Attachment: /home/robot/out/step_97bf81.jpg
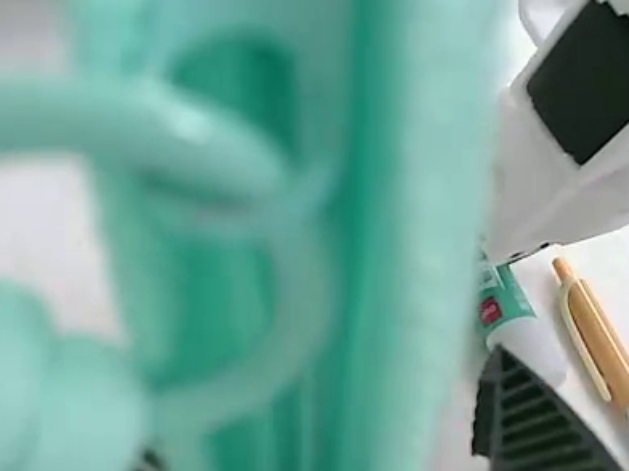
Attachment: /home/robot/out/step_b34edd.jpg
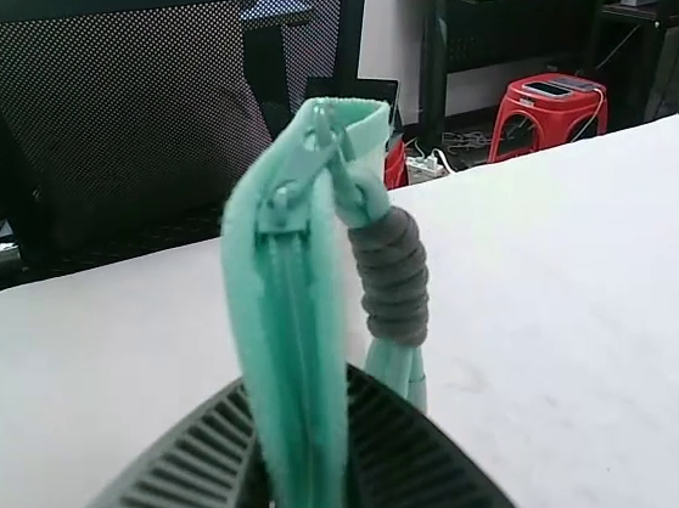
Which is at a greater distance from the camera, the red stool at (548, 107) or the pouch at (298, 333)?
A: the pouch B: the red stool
B

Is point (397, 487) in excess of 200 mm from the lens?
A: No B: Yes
A

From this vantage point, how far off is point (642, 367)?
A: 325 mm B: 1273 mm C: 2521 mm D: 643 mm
A

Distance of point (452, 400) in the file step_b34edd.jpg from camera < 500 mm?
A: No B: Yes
B

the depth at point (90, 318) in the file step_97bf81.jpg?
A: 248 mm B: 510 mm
A

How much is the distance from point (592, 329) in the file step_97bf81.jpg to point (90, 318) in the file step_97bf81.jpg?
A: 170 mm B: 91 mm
A

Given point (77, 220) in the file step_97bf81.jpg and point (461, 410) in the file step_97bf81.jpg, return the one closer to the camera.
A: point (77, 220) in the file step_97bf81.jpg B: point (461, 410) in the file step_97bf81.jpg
B

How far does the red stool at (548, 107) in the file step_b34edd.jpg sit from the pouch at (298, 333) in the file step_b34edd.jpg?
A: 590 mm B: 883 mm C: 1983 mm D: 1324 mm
C

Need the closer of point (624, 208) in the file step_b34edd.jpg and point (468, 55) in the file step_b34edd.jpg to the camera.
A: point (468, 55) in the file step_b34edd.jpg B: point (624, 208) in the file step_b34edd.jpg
B

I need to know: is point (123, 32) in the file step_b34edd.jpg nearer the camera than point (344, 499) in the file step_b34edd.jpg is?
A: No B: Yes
A

